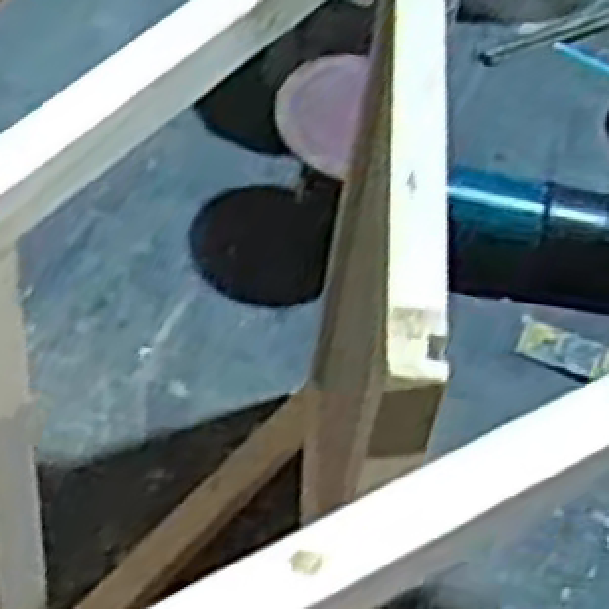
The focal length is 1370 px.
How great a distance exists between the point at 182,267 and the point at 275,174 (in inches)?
4.07

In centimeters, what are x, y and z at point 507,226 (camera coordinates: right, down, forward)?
(13.2, -5.2, 91.6)

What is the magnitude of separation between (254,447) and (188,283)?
14.3 centimetres

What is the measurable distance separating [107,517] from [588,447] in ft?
1.528

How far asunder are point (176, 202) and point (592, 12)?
0.425 metres

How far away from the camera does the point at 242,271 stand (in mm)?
934

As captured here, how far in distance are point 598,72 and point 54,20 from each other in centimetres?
43.9

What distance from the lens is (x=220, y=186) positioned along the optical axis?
97.0 cm

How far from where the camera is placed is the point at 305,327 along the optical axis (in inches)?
35.91

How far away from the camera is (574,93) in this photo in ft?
3.515

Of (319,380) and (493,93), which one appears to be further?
(493,93)

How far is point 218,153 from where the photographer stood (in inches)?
38.35

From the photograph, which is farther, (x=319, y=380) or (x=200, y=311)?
(x=200, y=311)

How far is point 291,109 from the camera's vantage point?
0.869 meters

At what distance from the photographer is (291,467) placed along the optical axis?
820 mm

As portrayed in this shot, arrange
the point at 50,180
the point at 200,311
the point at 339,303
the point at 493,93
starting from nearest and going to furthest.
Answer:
the point at 50,180
the point at 339,303
the point at 200,311
the point at 493,93

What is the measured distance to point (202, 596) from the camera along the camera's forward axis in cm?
34.0

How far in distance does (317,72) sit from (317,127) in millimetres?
63

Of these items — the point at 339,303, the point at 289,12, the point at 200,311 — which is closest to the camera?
the point at 289,12

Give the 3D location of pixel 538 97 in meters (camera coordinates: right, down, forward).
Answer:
(0.177, -0.157, 1.051)

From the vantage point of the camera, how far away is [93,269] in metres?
0.903

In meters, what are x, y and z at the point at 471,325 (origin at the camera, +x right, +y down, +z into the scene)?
(0.108, 0.013, 0.918)

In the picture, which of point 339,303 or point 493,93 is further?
point 493,93
